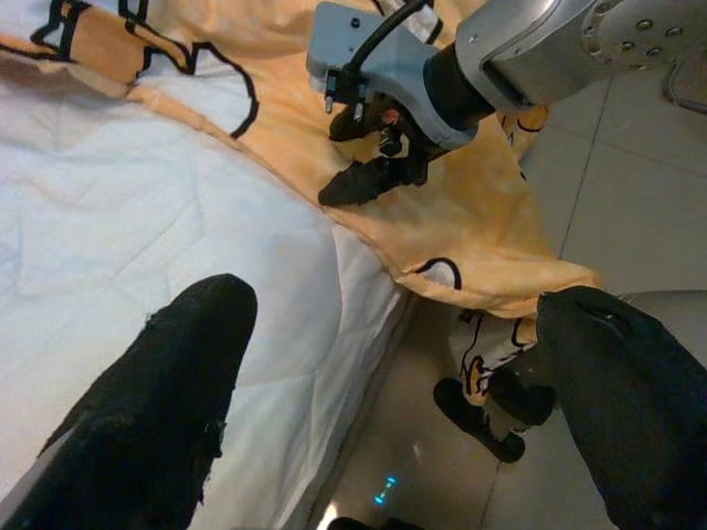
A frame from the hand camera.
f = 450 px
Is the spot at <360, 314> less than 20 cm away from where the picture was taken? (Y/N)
N

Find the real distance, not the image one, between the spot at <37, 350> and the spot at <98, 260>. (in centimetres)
roughly 6.7 cm

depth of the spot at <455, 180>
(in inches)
roughly 16.7 in

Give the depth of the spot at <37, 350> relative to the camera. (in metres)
roughly 0.279 m

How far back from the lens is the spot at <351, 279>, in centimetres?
roughly 35.5 cm

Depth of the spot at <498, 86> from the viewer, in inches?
roughly 9.1 in

